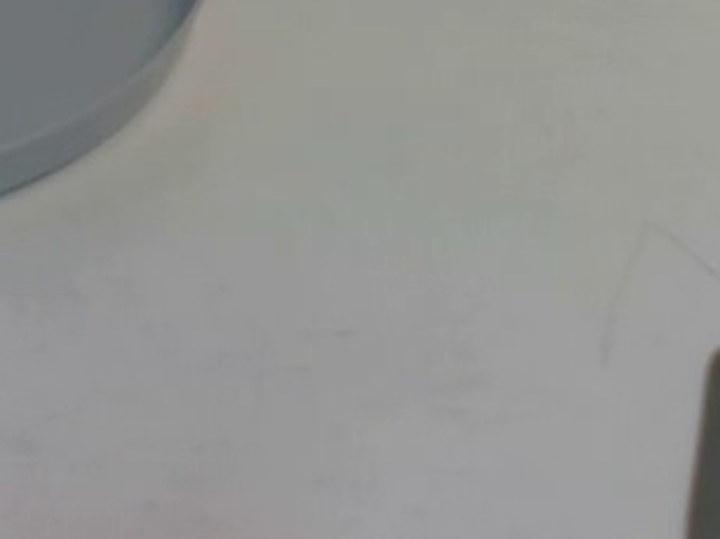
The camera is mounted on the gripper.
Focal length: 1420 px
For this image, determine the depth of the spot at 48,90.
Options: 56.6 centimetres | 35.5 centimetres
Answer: 35.5 centimetres
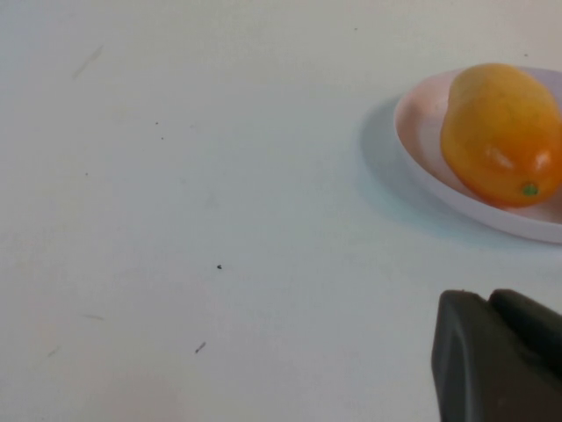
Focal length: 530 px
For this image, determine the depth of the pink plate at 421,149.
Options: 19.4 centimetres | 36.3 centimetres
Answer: 36.3 centimetres
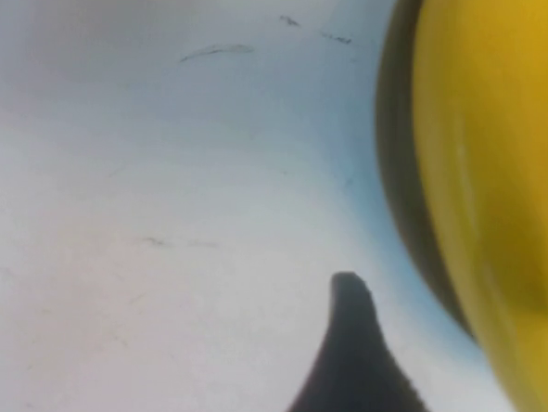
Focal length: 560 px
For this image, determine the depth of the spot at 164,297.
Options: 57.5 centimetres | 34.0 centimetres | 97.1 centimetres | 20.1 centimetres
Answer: 20.1 centimetres
